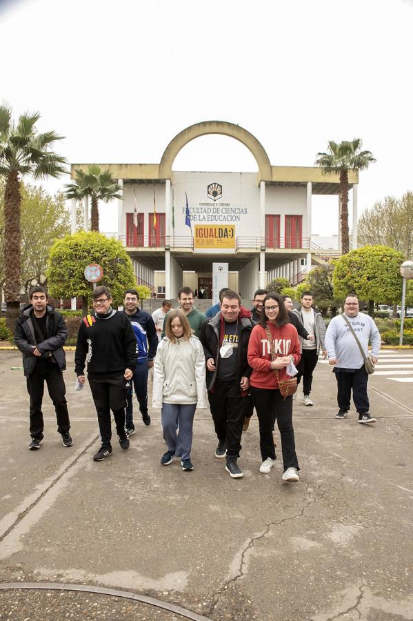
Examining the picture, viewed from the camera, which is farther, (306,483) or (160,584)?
(306,483)

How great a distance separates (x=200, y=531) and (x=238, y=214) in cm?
2983

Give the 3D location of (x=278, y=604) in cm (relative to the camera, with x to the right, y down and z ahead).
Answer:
(40, 162, 233)

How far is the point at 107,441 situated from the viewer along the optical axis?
467cm

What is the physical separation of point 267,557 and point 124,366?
2.53 metres

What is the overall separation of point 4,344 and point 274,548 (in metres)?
15.4

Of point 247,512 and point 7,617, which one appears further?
point 247,512

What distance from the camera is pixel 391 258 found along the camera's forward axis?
18.3m

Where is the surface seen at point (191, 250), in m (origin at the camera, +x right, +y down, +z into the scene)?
(-1.06, -4.21, 29.55)

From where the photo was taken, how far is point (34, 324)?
195 inches

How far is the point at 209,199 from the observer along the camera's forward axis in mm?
31438

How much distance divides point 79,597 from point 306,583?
1317 mm

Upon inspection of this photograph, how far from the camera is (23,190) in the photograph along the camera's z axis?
2956cm

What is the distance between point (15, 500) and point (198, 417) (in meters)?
3.24

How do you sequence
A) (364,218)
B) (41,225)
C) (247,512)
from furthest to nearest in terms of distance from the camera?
(364,218) → (41,225) → (247,512)

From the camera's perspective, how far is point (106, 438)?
4664mm

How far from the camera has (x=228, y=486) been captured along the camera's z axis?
3.92 meters

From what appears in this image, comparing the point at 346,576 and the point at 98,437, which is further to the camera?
the point at 98,437

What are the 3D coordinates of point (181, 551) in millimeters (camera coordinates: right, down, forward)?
(-167, 1618, 2842)

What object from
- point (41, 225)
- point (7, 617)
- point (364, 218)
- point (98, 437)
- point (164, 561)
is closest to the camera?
point (7, 617)

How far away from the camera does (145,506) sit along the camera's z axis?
3.49 metres

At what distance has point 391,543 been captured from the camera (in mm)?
2951

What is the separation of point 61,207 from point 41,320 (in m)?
30.7
